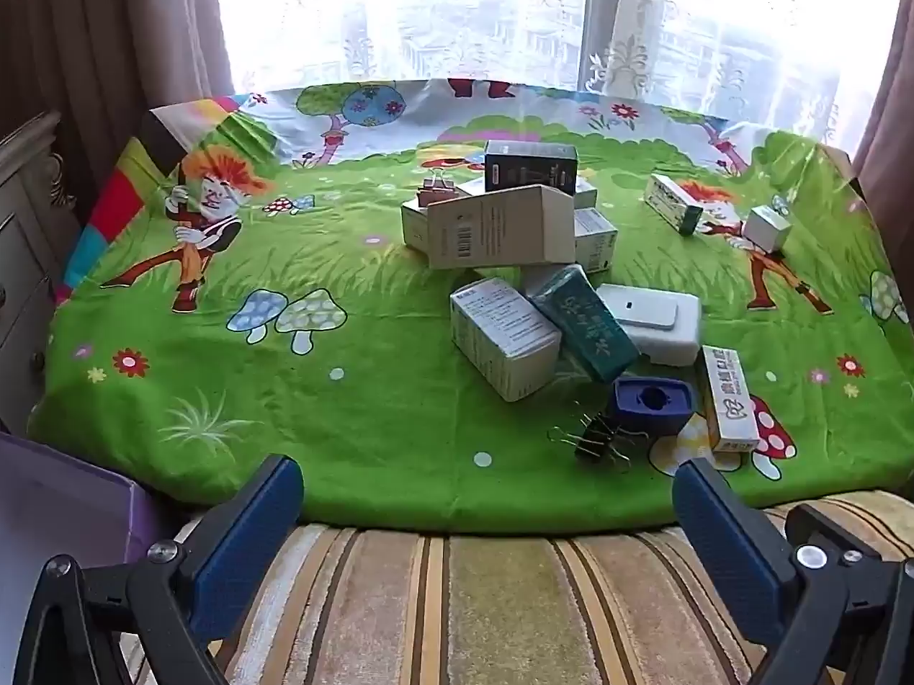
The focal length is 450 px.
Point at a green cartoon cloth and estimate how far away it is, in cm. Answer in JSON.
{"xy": [351, 408], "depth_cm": 26.5}
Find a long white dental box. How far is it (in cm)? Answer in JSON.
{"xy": [729, 401], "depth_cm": 25.7}
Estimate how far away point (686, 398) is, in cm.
24.9
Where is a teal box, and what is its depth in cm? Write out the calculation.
Position in the image: (585, 322)
Edges: (550, 278), (623, 371)
Size in pixels = sqrt((623 - 550)^2 + (371 - 278)^2) = 118 px
Physical size: about 7.3 cm
Depth = focal length * physical size / size in pixels = 450 * 7.3 / 118 = 27.8 cm
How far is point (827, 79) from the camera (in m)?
0.545
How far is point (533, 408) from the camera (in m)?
0.272
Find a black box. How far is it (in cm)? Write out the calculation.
Position in the image: (531, 167)
Edges: (484, 165), (576, 170)
Size in pixels = sqrt((576 - 484)^2 + (170 - 165)^2) = 92 px
Physical size: about 8.3 cm
Depth = focal length * physical size / size in pixels = 450 * 8.3 / 92 = 40.6 cm
